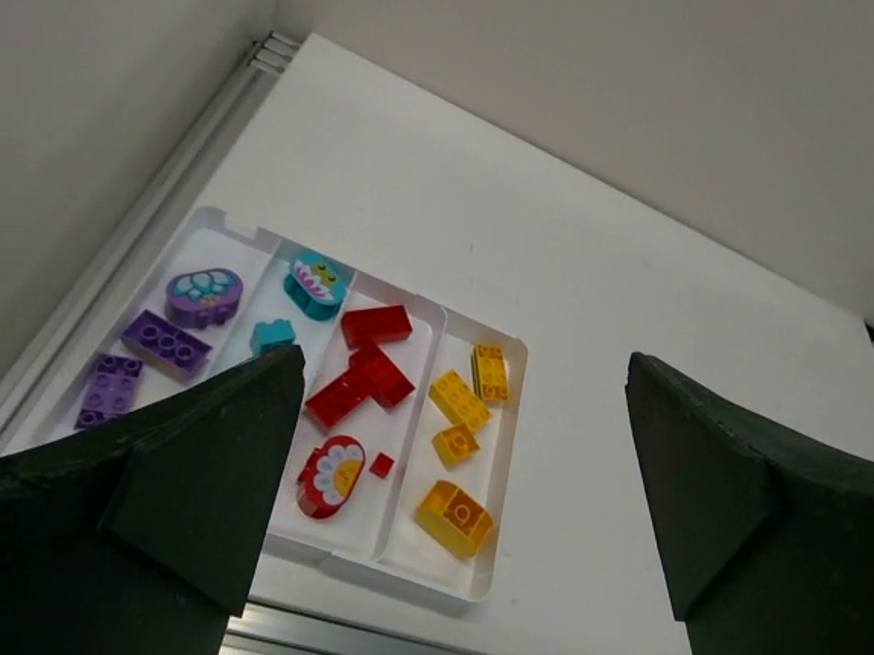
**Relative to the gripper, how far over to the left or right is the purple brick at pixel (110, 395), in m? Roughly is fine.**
left by 0.28 m

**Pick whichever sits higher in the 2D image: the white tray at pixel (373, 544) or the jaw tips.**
the jaw tips

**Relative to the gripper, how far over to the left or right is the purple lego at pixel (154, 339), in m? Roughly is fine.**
left by 0.27 m

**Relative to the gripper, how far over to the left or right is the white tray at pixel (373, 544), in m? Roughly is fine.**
left by 0.09 m

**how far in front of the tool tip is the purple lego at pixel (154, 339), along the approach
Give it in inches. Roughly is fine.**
8 in

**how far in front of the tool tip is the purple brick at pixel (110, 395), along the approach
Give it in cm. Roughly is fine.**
14 cm

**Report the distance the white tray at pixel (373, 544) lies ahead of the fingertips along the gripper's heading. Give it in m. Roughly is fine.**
0.07 m

